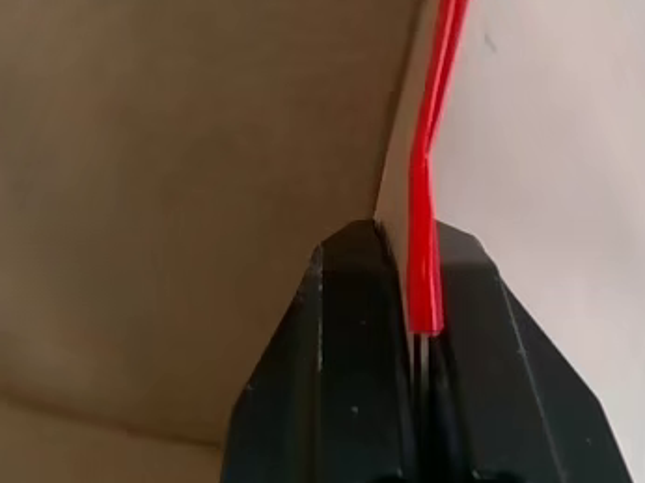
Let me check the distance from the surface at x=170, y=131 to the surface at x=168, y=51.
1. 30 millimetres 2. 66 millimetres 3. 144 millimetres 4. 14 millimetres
4
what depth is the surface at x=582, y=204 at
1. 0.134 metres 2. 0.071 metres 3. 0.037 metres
1
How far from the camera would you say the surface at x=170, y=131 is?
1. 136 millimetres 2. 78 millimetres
1
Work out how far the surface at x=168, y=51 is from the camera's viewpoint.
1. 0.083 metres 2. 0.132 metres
2
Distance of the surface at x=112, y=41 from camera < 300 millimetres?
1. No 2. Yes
2
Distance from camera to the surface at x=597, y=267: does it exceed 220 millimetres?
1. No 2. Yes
1
